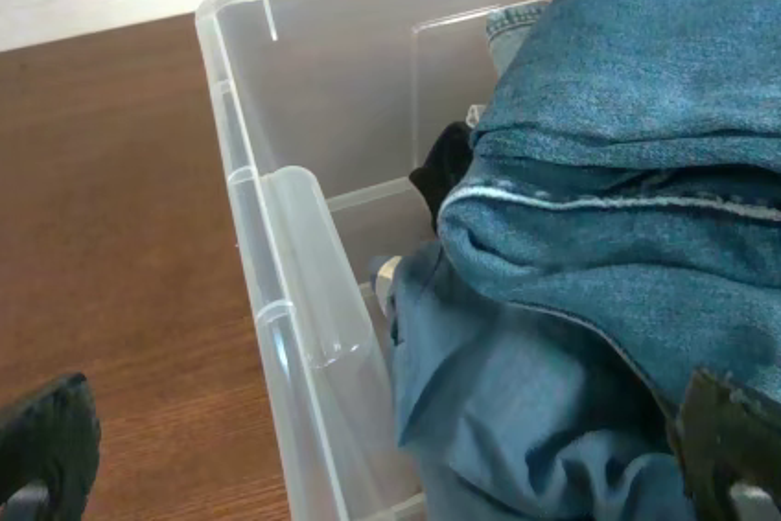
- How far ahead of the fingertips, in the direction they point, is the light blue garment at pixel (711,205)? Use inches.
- About 2.9 in
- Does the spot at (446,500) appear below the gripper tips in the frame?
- Yes
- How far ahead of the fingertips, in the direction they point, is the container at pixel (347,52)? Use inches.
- About 8.9 in
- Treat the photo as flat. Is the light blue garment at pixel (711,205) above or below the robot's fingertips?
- Above
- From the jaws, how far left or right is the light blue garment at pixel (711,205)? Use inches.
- Right 3.4 in
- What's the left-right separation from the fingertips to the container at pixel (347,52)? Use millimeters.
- Left 23 mm
